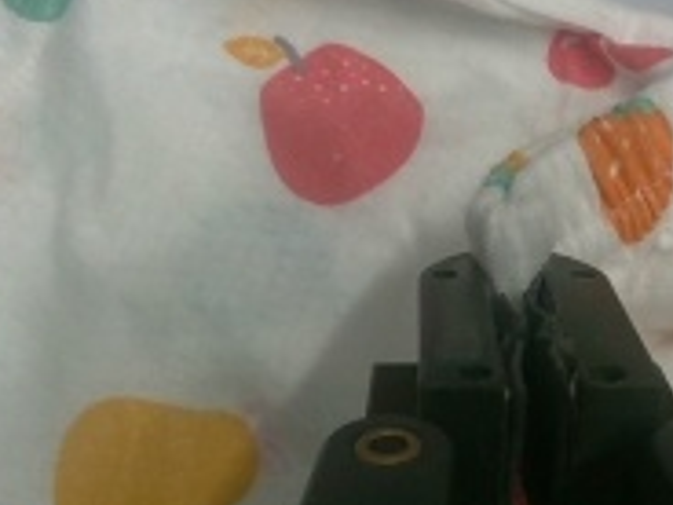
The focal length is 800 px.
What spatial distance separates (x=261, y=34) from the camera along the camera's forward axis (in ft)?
0.495

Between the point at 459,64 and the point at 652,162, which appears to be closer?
the point at 652,162

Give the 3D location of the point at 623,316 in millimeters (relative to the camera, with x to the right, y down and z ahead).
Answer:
(33, 7, 89)

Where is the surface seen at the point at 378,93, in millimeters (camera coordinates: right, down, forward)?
(8, -28, 142)

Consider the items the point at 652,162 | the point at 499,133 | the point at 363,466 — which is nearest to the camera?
the point at 363,466

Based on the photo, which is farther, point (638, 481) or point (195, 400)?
point (195, 400)

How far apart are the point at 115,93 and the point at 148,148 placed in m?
0.014

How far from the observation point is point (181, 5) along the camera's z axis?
0.155 m

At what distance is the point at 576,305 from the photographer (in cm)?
9.2

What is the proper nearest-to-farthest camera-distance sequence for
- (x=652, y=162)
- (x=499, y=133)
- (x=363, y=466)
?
1. (x=363, y=466)
2. (x=652, y=162)
3. (x=499, y=133)

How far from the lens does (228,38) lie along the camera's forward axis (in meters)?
0.151

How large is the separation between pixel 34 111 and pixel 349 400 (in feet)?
0.271

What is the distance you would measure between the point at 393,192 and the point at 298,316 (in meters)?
0.028

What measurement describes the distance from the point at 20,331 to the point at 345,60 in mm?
72

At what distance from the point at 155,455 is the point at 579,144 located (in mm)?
81

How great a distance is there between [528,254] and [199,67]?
74mm

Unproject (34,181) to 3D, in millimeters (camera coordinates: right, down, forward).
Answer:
(-52, -12, 146)

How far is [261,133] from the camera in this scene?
14.4 centimetres

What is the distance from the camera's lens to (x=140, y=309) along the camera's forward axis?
0.442 feet

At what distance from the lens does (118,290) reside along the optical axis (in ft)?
0.448

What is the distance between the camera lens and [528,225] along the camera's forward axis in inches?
4.58

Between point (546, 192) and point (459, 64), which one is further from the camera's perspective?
point (459, 64)

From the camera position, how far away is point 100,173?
146 mm
